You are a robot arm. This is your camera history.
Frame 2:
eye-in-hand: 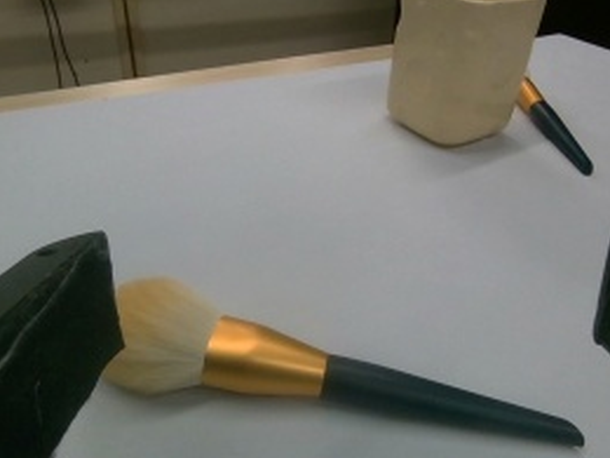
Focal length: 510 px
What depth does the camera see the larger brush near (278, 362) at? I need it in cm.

Measured from the camera, the larger brush near (278, 362) is 20.0 cm away.

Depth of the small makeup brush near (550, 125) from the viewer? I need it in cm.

The camera sees the small makeup brush near (550, 125) at a depth of 41.3 cm.

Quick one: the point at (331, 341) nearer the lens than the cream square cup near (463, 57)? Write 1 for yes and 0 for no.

1

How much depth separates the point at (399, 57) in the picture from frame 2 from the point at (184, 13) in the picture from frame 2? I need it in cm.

The additional distance from the camera to the point at (184, 13) in the picture from frame 2, beyond the point at (399, 57) in the picture from frame 2, is 111.8 cm.

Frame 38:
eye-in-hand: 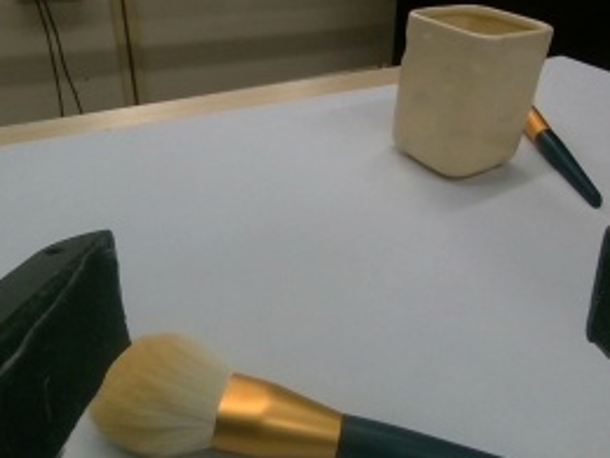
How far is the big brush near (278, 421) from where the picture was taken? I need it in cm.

In camera coordinates, the big brush near (278, 421) has a depth of 19.3 cm.

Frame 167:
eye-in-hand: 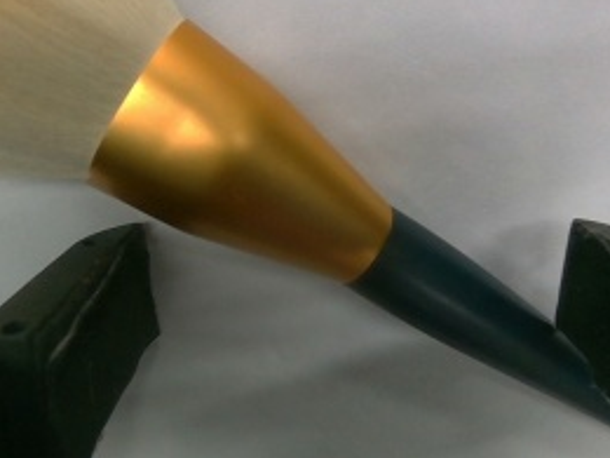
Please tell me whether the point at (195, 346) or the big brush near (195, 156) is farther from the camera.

Between the point at (195, 346) and the big brush near (195, 156), the greater distance from the camera belongs to the point at (195, 346).

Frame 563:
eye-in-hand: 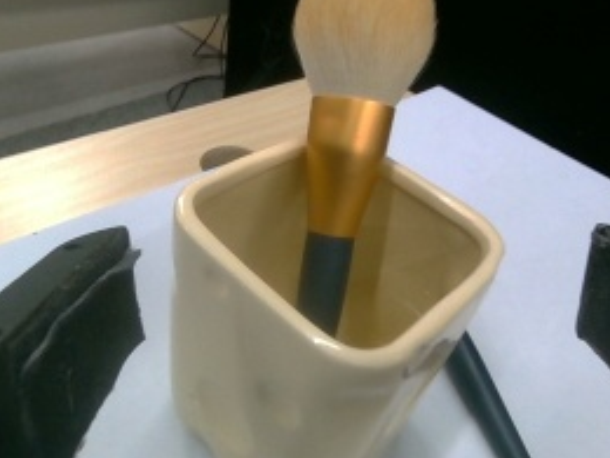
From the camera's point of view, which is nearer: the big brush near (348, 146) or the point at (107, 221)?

In the comparison between the big brush near (348, 146) and the point at (107, 221), the closer to the camera is the big brush near (348, 146).

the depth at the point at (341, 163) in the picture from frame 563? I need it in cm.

From the lens, the point at (341, 163) in the picture from frame 563 is about 16.1 cm away.

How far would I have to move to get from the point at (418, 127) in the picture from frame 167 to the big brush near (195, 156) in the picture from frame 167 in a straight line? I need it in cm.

distance from the point at (418, 127) in the picture from frame 167 to the big brush near (195, 156) in the picture from frame 167 is roughly 5.4 cm

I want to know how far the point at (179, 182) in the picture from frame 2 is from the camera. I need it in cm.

From the look of it, the point at (179, 182) in the picture from frame 2 is 33.5 cm from the camera.

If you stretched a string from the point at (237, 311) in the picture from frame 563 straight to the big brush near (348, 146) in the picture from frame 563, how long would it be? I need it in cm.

The direct distance between the point at (237, 311) in the picture from frame 563 and the big brush near (348, 146) in the picture from frame 563 works out to 6.3 cm.

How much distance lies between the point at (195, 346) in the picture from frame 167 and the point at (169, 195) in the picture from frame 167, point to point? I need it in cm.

As the crow flies, the point at (195, 346) in the picture from frame 167 to the point at (169, 195) in the picture from frame 167 is 4.7 cm.

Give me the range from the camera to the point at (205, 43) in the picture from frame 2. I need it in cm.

The camera is separated from the point at (205, 43) in the picture from frame 2 by 159.0 cm.

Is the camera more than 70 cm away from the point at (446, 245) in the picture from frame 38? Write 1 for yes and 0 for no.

0

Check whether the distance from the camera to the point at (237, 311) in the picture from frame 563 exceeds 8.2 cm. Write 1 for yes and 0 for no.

1

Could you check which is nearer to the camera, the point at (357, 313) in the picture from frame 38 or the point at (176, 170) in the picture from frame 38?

Between the point at (357, 313) in the picture from frame 38 and the point at (176, 170) in the picture from frame 38, the one that comes first in depth is the point at (357, 313) in the picture from frame 38.

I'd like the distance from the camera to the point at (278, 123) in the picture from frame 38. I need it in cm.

The point at (278, 123) in the picture from frame 38 appears at a camera distance of 45.4 cm.

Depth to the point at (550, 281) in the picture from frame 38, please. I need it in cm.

Seen from the camera, the point at (550, 281) in the picture from frame 38 lies at a depth of 30.0 cm.

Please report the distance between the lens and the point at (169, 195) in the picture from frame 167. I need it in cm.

The z-distance from the camera to the point at (169, 195) in the picture from frame 167 is 7.2 cm.

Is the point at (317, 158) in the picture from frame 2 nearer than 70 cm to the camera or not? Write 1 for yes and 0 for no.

1

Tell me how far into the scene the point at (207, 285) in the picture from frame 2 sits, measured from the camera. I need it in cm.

The depth at the point at (207, 285) in the picture from frame 2 is 26.0 cm.

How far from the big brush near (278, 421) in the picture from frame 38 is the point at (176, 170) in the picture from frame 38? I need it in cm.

The distance from the point at (176, 170) in the picture from frame 38 to the big brush near (278, 421) in the picture from frame 38 is 23.6 cm.

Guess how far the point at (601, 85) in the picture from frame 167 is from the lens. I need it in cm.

The point at (601, 85) in the picture from frame 167 is at a depth of 10.9 cm.

